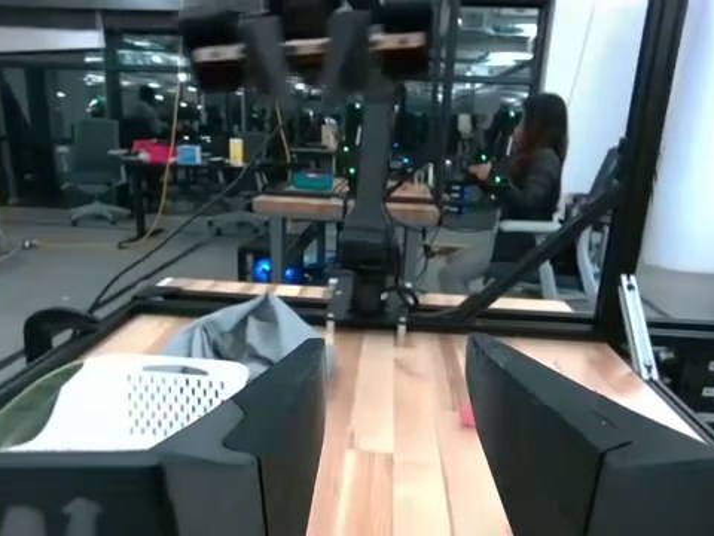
Tell me the distance from the viewpoint to the spot at [164, 37]. In cm, please. Number only.
Answer: 458
what is distance of the spot at [51, 140] to the camera
In cm, please. Number only.
Answer: 474
How far is the spot at [377, 142] away from the spot at [164, 37] (cm)? Number only.
Answer: 478
Which object has the greater depth, the spot at [396, 392] or the spot at [603, 347]?
Answer: spot at [603, 347]
Work out how far the spot at [377, 142] is from the camera's viewpoint. In cm, please. Number only.
Answer: 68
i need the depth for the spot at [155, 230]
In cm, please. Number only.
Answer: 473
